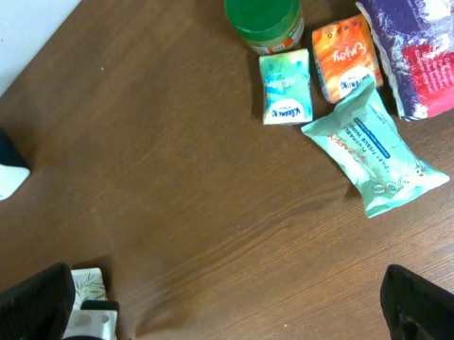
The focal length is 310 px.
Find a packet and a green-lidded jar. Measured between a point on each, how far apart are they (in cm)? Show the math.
Packet: at (392, 178), depth ≈ 29.0 cm
Green-lidded jar: at (268, 22), depth ≈ 27.0 cm
Difference across the image ≈ 18.4 cm
Depth difference = 29.0 − 27.0 = 2.0 cm
Total distance = √(difference across the image² + depth difference²) = √(18.4² + 2.0²) = 18.5 cm
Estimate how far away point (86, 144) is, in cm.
45.3
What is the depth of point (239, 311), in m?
0.391
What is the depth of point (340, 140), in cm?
30.3
